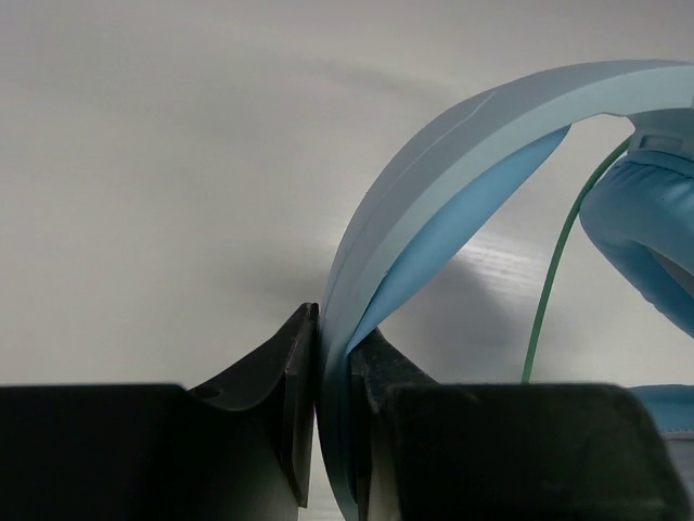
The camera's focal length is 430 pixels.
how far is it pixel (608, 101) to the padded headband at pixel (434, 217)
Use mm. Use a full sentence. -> Between pixel (608, 101) and the padded headband at pixel (434, 217), the distance is 45 millimetres.
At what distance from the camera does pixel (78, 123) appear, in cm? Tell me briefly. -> The camera is separated from pixel (78, 123) by 25.9 centimetres.
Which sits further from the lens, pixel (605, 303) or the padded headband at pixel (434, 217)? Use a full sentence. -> Of the padded headband at pixel (434, 217) and pixel (605, 303), the one with the larger depth is pixel (605, 303).
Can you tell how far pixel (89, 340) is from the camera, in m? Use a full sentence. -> Relative to the camera, pixel (89, 340) sits at a depth of 0.241 metres.
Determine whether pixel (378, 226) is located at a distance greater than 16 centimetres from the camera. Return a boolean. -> False
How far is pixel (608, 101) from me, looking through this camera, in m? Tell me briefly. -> Pixel (608, 101) lies at roughly 0.091 metres from the camera.
